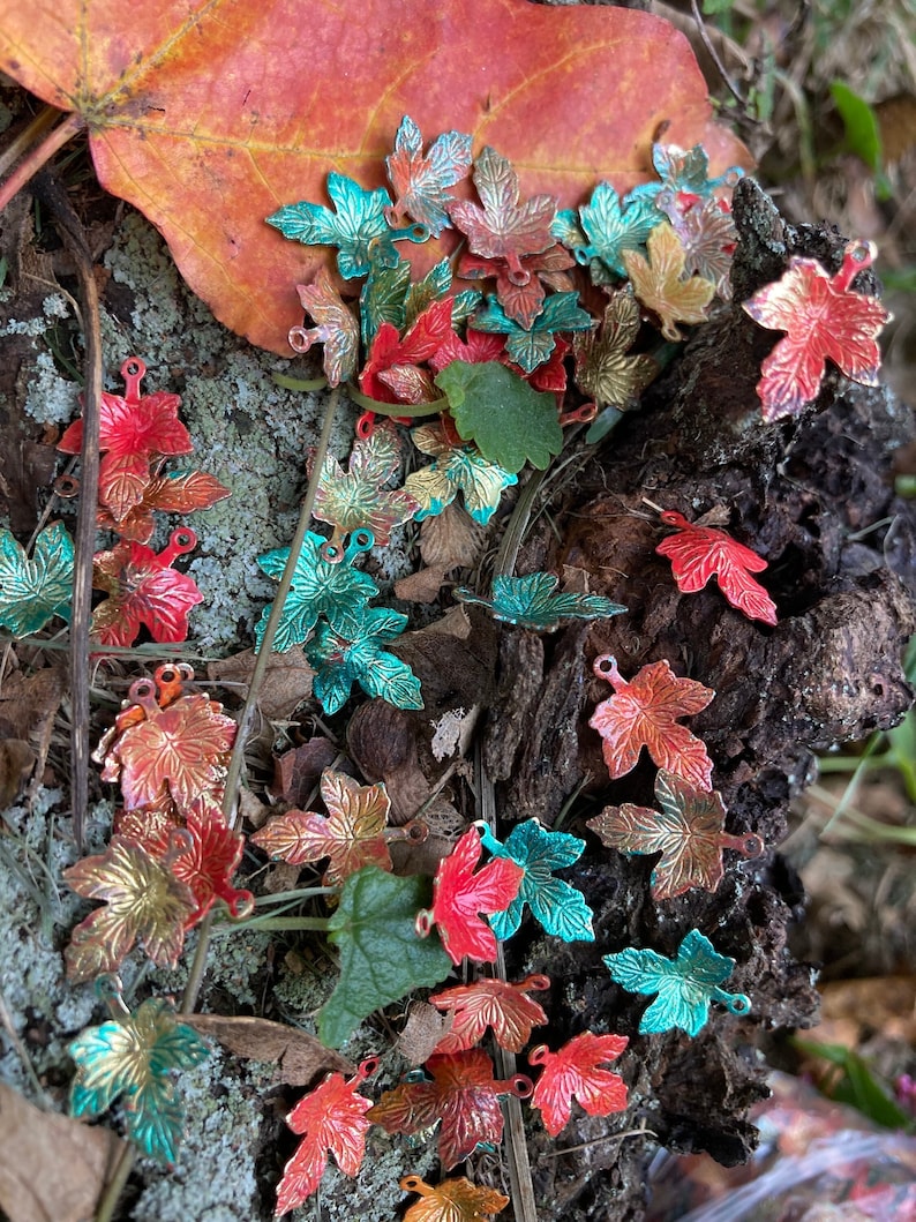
The z-distance from the camera to the teal painted leaf charm at column 539, row 602 is 0.142 m.
The distance from the camera to the green ivy leaf at column 378, row 949 comes out to 0.131 m.
The copper colored leaf charm at column 817, row 330 lies at roughly 0.138 m from the camera.
The direct distance between the teal painted leaf charm at column 539, row 602 and point column 299, row 239 works out to 0.045 m.
The distance between the lens and point column 299, row 239 is 0.141 m.
The picture puts point column 200, row 224 at a depth of 0.139 m.
